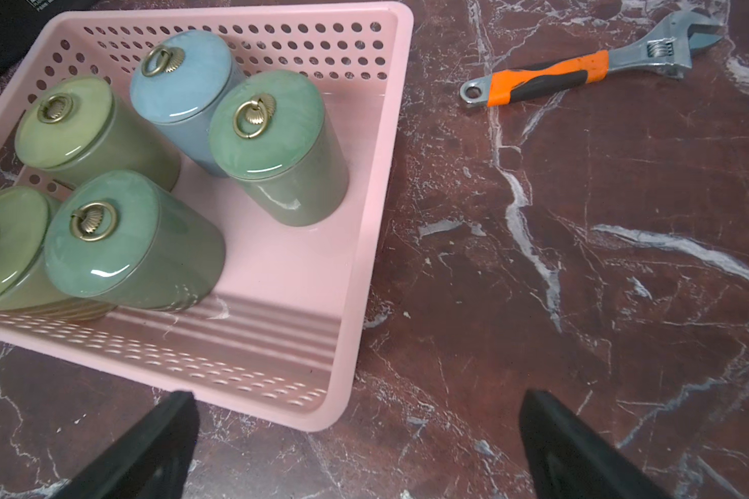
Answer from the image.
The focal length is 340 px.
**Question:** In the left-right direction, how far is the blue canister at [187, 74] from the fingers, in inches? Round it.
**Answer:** 5 inches to the left.

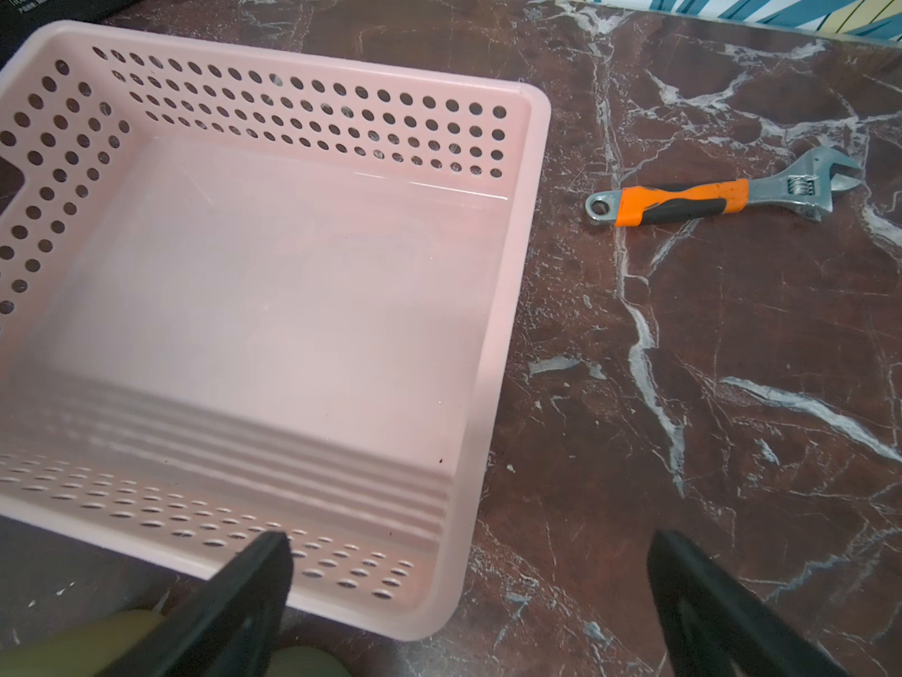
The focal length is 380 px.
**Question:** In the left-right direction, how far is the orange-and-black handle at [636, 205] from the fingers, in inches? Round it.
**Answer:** 5 inches to the right.

